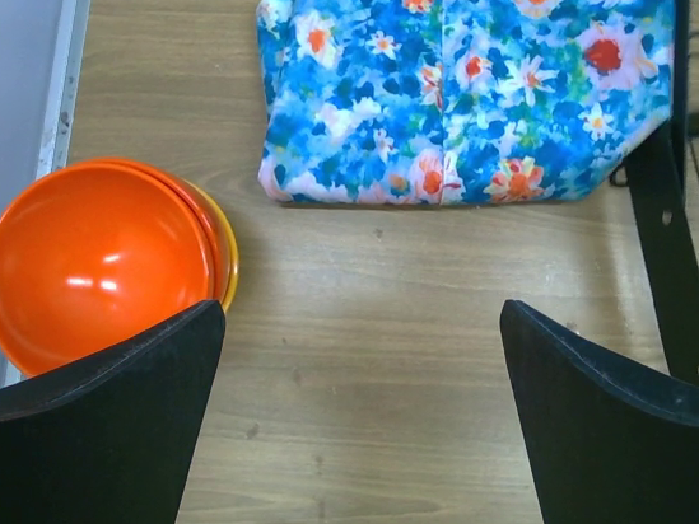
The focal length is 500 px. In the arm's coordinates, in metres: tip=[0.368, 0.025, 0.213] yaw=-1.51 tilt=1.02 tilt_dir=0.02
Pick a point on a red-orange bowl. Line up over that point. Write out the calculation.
Red-orange bowl: pixel (96, 255)
Spot straight below the gripper: (354, 317)
Offset right in the picture ≈ -0.136 m
Offset up in the picture ≈ 0.031 m
Picture right, in the arm's axes = (cos(yaw), sin(yaw)) = (cos(-1.51), sin(-1.51)) = (0.061, -0.998)
Picture up, in the arm's axes = (-sin(yaw), cos(yaw)) = (0.998, 0.061)
Move = offset right × picture right + offset up × picture up = -0.136 × (0.061, -0.998) + 0.031 × (0.998, 0.061) = (0.023, 0.138) m
New position = tip + move = (0.368, 0.025) + (0.023, 0.138) = (0.391, 0.163) m
Length of the move = √(0.023² + 0.138²) = 0.140 m
Lined up before moving (within 0.02 m)? 0.140 ≥ 0.02, so no
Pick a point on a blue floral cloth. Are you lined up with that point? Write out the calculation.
Blue floral cloth: pixel (452, 70)
Spot straight below the gripper: (354, 317)
Offset right in the picture ≈ 0.063 m
Offset up in the picture ≈ 0.159 m
Picture right, in the arm's axes = (cos(yaw), sin(yaw)) = (cos(-1.51), sin(-1.51)) = (0.061, -0.998)
Picture up, in the arm's axes = (-sin(yaw), cos(yaw)) = (0.998, 0.061)
Move = offset right × picture right + offset up × picture up = 0.063 × (0.061, -0.998) + 0.159 × (0.998, 0.061) = (0.163, -0.053) m
New position = tip + move = (0.368, 0.025) + (0.163, -0.053) = (0.531, -0.028) m
Length of the move = √(0.163² + (-0.053)²) = 0.171 m
Lined up (within 0.02 m)? 0.171 ≥ 0.02, so no
